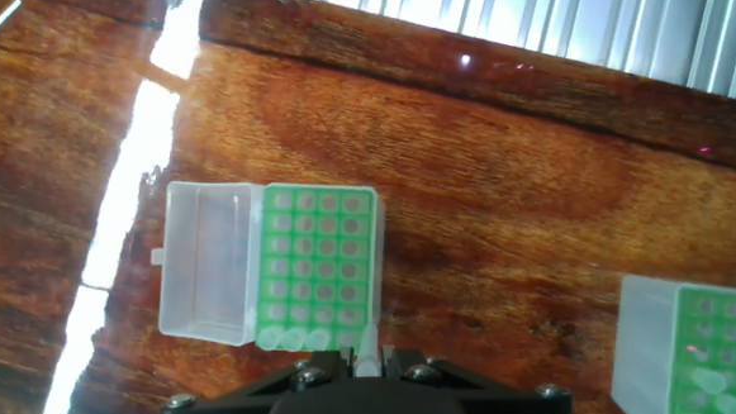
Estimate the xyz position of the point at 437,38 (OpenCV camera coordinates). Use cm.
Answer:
(6.8, -16.5, 55.9)

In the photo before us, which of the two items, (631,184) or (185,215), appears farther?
(631,184)

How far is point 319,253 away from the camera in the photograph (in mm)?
426

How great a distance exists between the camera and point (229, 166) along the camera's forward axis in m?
0.572

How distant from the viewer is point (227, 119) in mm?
573

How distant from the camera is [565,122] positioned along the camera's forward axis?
0.548 meters

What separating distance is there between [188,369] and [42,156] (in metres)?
0.261

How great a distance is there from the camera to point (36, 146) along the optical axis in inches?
23.13

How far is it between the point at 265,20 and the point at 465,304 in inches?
13.50

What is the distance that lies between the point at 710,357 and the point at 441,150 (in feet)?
0.918

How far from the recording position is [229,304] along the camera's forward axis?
0.494 m

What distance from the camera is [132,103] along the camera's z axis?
22.87 inches

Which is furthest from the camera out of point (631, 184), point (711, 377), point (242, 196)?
point (631, 184)

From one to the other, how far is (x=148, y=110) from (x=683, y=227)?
53.1cm

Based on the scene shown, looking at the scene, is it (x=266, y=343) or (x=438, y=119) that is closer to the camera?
(x=266, y=343)

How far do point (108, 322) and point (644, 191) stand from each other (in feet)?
1.763

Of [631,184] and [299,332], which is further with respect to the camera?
[631,184]

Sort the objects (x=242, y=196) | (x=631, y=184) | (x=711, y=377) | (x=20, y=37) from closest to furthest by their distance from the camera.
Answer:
(x=711, y=377) < (x=242, y=196) < (x=631, y=184) < (x=20, y=37)

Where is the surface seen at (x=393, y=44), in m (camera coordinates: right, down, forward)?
(0.025, -0.160, 0.562)

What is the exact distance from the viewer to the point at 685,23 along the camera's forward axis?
0.544m

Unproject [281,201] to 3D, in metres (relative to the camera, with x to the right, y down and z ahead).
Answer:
(-0.065, -0.004, 0.431)

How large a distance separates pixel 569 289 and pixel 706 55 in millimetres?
259

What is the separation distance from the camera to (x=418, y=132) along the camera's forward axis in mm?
558
